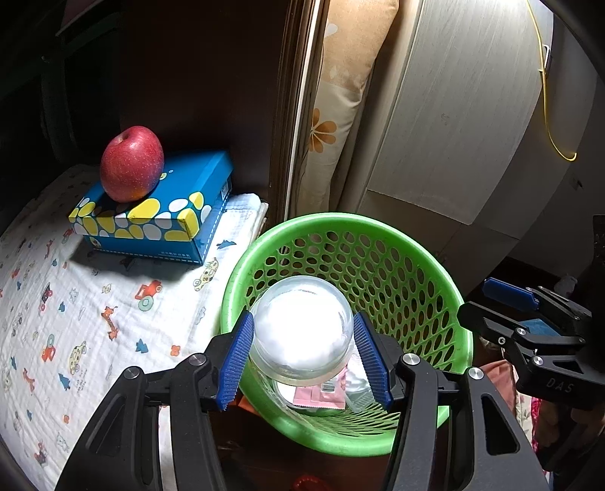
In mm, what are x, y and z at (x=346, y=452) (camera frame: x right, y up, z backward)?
(33, -143, -123)

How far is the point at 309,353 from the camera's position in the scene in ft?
0.388

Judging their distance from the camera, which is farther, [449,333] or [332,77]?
[332,77]

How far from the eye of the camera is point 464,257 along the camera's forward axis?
2.359 feet

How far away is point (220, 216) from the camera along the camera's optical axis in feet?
1.077

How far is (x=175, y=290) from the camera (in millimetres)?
247

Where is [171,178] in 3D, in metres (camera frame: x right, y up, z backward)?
(-0.164, 0.098, -0.248)

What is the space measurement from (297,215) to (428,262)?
1.998 feet

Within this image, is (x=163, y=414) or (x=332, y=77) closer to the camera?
(x=163, y=414)

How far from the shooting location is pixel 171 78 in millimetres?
218

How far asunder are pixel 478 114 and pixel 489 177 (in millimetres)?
181

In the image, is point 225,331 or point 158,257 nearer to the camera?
point 225,331

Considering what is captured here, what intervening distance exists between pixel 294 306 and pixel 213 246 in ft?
0.690

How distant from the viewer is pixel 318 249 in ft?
1.025

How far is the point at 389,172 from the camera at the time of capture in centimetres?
53.1

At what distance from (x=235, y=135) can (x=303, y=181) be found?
0.434 metres

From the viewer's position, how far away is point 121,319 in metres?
0.212
